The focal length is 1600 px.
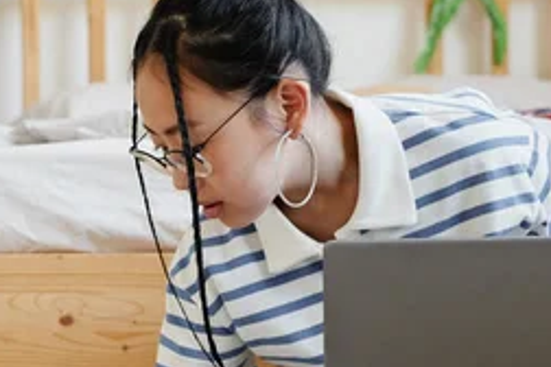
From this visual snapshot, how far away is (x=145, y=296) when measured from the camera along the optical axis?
5.92 ft

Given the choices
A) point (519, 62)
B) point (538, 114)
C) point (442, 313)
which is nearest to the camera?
point (442, 313)

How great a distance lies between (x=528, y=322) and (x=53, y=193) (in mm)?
776

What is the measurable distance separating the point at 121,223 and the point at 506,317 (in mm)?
709

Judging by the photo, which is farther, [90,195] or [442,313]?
[90,195]

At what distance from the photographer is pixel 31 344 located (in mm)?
1786

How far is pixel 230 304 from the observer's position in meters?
1.41

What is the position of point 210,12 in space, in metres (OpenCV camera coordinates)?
(-0.05, -0.14, 1.27)

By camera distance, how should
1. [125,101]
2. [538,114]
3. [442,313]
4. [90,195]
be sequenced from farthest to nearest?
[125,101] → [538,114] → [90,195] → [442,313]

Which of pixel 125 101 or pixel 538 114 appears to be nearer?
pixel 538 114

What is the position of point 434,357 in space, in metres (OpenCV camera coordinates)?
(0.12, 0.14, 1.26)

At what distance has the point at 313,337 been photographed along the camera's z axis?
140 centimetres

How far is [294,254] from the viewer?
1374 mm

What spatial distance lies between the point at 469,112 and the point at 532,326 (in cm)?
24

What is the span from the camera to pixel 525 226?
4.56 feet

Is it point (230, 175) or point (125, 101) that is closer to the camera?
point (230, 175)

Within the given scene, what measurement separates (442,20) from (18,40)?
925 mm

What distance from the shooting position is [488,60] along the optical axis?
3529mm

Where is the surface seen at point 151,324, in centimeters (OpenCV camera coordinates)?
(-14, 16, 180)

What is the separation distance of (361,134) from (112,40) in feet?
7.27

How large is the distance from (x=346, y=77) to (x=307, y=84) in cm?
223

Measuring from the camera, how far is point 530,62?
3548mm

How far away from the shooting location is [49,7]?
138 inches
